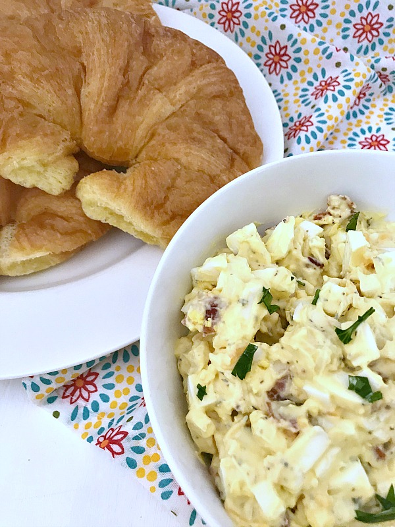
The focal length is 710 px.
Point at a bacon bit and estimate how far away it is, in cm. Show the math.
Pixel: (210, 317)
Edges: (207, 334), (214, 300)
Apparent size = √((214 − 207)² + (334 − 300)²) = 35 px
Real size ≈ 1.5 cm
Distance = focal length × real size / apparent size = 710 × 1.5 / 35 = 30.4 cm
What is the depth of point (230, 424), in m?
0.295
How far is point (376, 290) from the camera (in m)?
0.306
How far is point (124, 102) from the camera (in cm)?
42.8
